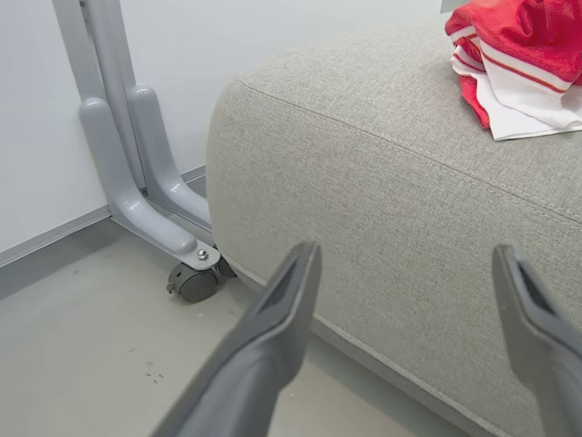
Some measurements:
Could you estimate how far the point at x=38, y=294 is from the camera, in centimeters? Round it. 68 cm
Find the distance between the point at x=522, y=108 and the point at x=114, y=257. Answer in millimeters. 629 mm
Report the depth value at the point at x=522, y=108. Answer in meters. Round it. 0.33 m
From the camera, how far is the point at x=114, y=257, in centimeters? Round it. 74 cm
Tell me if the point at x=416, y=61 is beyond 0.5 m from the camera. No
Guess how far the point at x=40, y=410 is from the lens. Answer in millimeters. 533 mm
